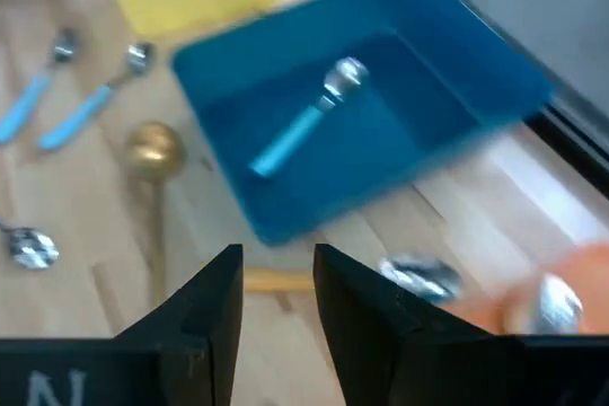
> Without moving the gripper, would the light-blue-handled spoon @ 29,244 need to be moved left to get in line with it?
no
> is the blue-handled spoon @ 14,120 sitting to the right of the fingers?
no
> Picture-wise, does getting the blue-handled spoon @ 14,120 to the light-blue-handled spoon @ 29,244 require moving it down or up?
down
